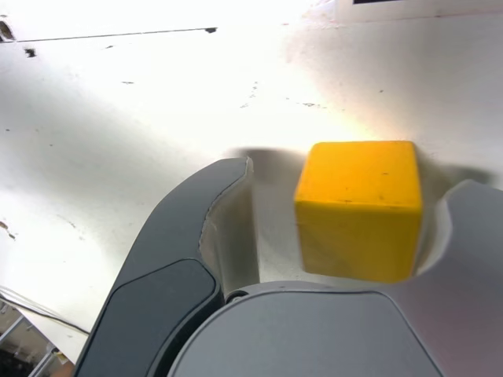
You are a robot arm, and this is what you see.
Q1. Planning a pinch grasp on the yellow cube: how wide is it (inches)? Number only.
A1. 1.5

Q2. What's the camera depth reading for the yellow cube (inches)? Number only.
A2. 3.8

